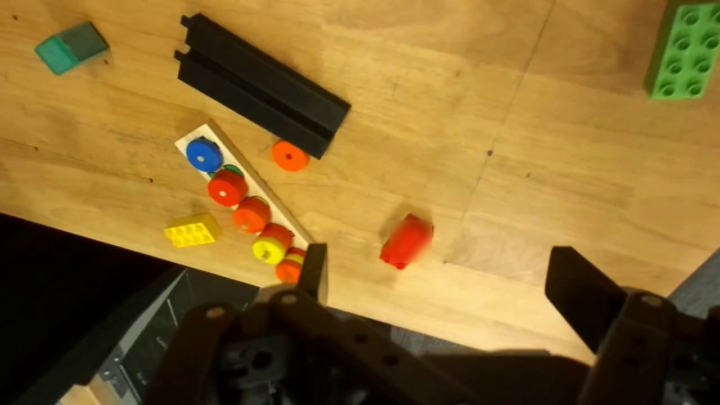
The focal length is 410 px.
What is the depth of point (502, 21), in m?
0.305
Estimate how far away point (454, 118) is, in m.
0.360
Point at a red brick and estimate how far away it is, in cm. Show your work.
Location: (408, 241)
Edges: (391, 265), (423, 219)
Size in the image = sqrt((423 - 391)^2 + (265 - 219)^2) = 56 px
Physical size ≈ 6.4 cm
Depth = focal length * physical size / size in the image = 410 * 6.4 / 56 = 46.9 cm
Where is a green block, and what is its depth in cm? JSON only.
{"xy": [71, 48], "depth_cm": 36.3}
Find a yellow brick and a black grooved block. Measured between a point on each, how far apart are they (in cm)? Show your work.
Yellow brick: pixel (193, 230), depth ≈ 50.3 cm
Black grooved block: pixel (264, 90), depth ≈ 36.9 cm
Gap across the image ≈ 17.8 cm
Depth gap = 50.3 - 36.9 = 13.4 cm
Straight-line distance = sqrt(gap across the image^2 + depth gap^2) = sqrt(17.8^2 + 13.4^2) = 22.3 cm
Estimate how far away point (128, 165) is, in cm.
48.8
